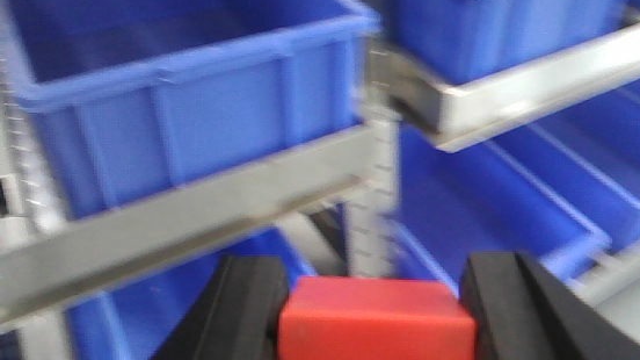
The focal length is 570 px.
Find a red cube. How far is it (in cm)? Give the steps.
Position in the image: (377, 352)
Edges: (278, 355), (473, 355)
Apparent size = 473 - 278 = 195 px
True size ≈ 3.3 cm
Depth = focal length · true size / apparent size = 570 · 3.3 / 195 = 9.6 cm
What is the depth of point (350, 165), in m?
0.783
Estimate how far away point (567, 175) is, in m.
1.330
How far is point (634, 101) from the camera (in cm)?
150.8
